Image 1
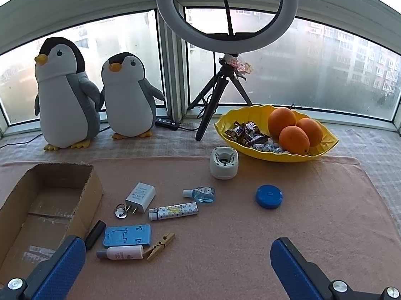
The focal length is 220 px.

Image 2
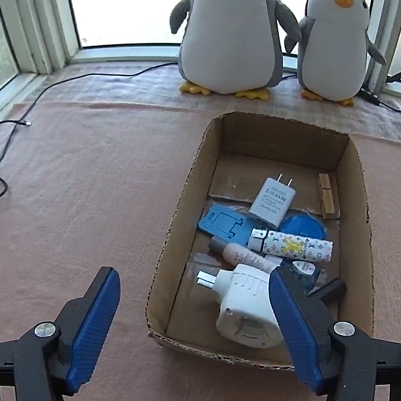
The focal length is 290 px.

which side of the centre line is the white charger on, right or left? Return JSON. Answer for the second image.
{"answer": "right"}
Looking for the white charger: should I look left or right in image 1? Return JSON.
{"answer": "left"}
